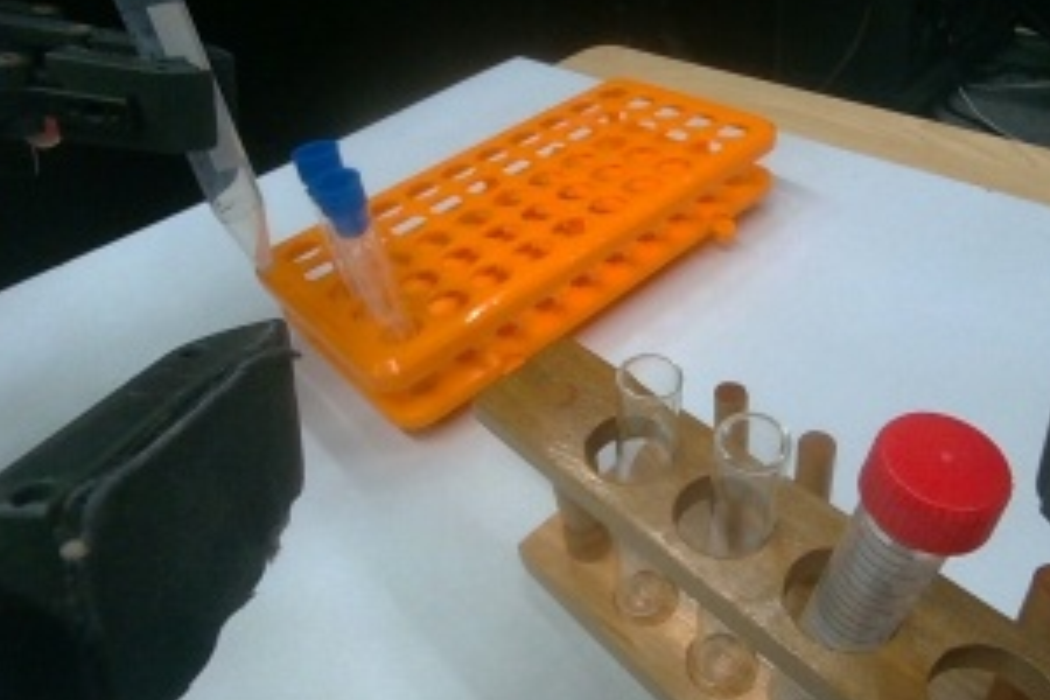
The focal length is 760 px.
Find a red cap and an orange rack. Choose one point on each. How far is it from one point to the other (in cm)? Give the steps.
Red cap: at (932, 474), depth ≈ 11.5 cm
Orange rack: at (526, 229), depth ≈ 34.4 cm
Gap across the image ≈ 10.1 cm
Depth gap = 34.4 − 11.5 = 22.9 cm
Straight-line distance = √(gap across the image² + depth gap²) = √(10.1² + 22.9²) = 25.0 cm
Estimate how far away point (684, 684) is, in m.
0.210
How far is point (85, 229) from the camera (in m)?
0.663
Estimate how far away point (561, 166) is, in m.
0.385
